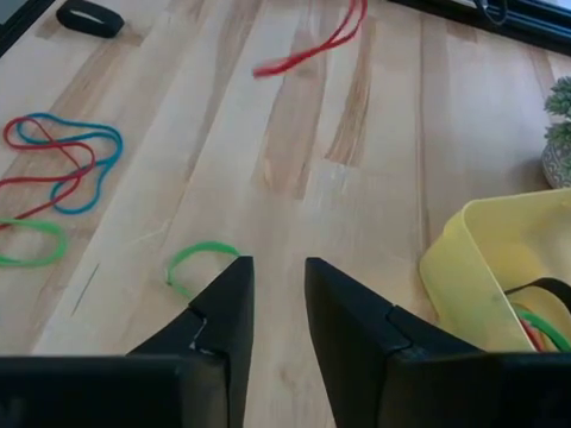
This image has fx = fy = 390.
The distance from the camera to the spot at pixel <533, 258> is 322 mm.
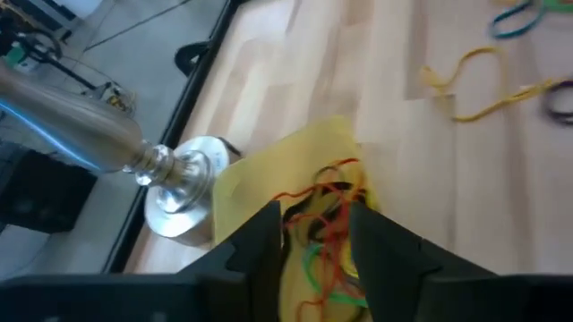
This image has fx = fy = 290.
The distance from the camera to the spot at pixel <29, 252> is 2327 mm.
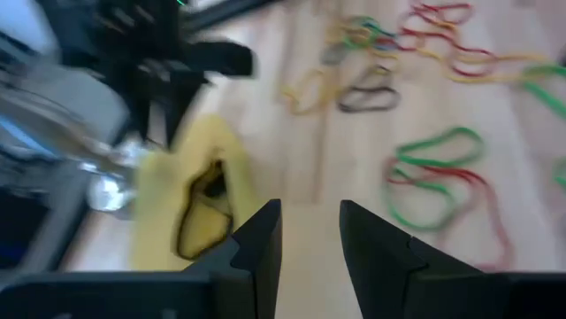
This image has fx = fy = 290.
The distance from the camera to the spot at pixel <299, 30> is 475 mm.
